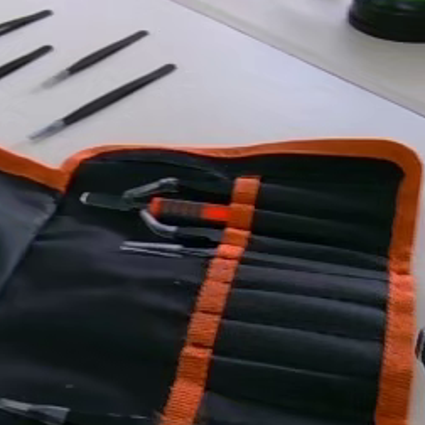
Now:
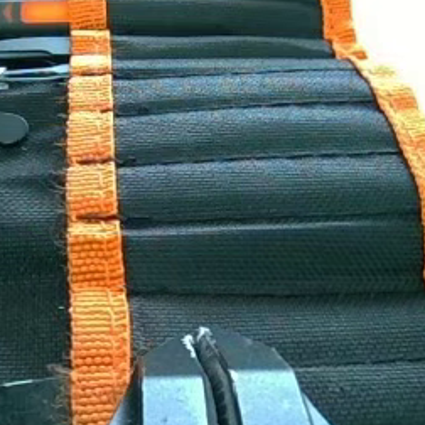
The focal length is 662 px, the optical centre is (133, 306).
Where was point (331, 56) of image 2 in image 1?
[382, 269]
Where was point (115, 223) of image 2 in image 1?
[209, 350]
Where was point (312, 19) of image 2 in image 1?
[383, 241]
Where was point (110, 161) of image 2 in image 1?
[218, 314]
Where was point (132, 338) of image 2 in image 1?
[198, 408]
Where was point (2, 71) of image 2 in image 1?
[179, 247]
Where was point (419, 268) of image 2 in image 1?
[372, 409]
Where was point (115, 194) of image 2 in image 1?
[214, 334]
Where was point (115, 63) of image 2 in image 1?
[244, 253]
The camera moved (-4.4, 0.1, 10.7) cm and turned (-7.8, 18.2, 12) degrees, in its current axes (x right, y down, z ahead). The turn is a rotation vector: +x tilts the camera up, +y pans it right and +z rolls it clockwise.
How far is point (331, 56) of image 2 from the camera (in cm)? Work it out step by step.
In image 1: (382, 269)
Lens distortion: small
Without the rotation = (382, 269) rotated by (7.8, -18.2, -12) degrees = (143, 155)
Parallax in x = 143 - 331 = -188 px
Pixels from centre = 143 - 133 = 10 px
Depth = (focal length * move right - pixels from centre * move ahead) / parallax = (662 * (-4.4) - 10 * 10.7) / (-188) = (-2912.8 - 107) / (-188) = -3019.8 / (-188) = 16.1 cm
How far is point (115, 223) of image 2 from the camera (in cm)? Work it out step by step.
In image 1: (209, 350)
Lens distortion: small
Without the rotation = (209, 350) rotated by (7.8, -18.2, -12) degrees = (-4, 265)
Parallax in x = -4 - 115 = -119 px
Pixels from centre = -4 - 133 = -137 px
Depth = (focal length * move right - pixels from centre * move ahead) / parallax = (662 * (-4.4) - (-137) * 10.7) / (-119) = (-2912.8 - (-1465.9)) / (-119) = -1446.9 / (-119) = 12.2 cm
